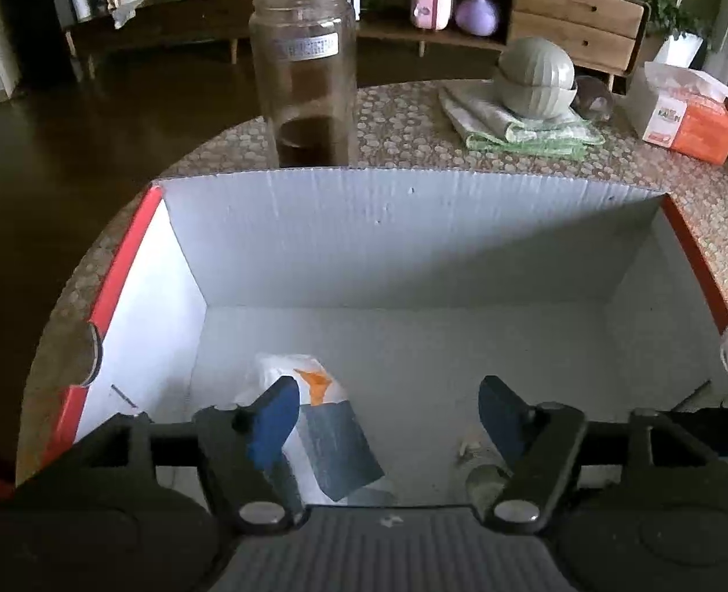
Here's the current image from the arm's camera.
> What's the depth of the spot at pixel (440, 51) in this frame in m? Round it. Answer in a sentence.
The range from the camera to the spot at pixel (440, 51) is 1.59 m.
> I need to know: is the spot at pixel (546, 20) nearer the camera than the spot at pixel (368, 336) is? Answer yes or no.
No.
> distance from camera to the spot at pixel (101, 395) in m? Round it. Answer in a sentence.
The scene depth at the spot at pixel (101, 395) is 0.15 m.
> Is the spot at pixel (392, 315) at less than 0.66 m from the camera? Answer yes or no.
Yes.
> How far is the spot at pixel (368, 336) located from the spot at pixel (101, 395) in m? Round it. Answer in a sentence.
The estimated distance from the spot at pixel (101, 395) to the spot at pixel (368, 336) is 0.16 m.
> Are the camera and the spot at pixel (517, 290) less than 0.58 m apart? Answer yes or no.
Yes.
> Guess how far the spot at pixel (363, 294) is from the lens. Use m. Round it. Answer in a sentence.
The camera is separated from the spot at pixel (363, 294) by 0.27 m.
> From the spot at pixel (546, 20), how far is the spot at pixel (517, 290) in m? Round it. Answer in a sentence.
As the crow flies, the spot at pixel (546, 20) to the spot at pixel (517, 290) is 1.49 m.
